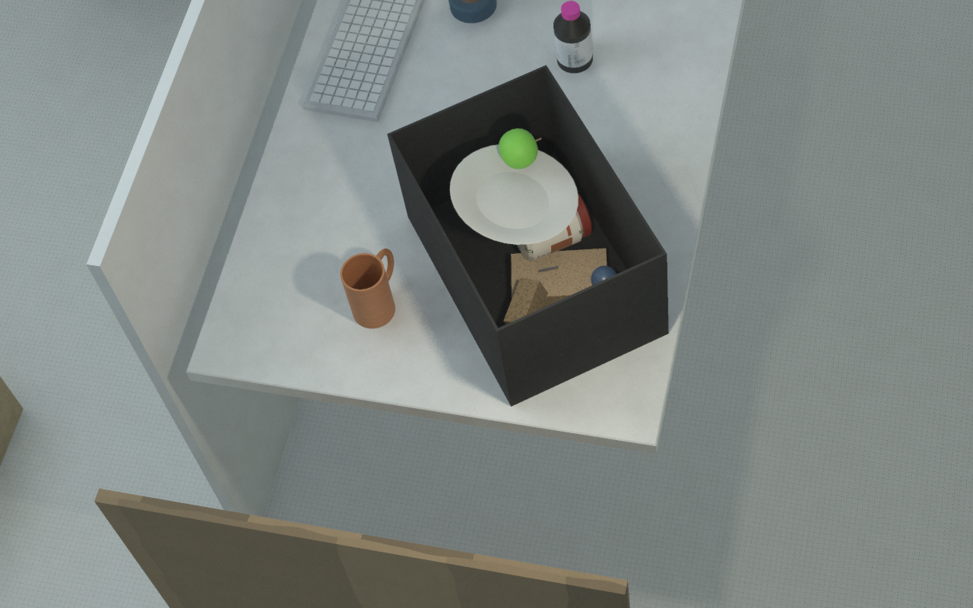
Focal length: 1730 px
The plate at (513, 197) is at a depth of two hundred fifty-four centimetres.
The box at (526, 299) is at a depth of two hundred fifty-one centimetres.
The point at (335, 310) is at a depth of two hundred sixty-four centimetres.
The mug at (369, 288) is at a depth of two hundred fifty-three centimetres.
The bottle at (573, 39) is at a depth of two hundred seventy-six centimetres.
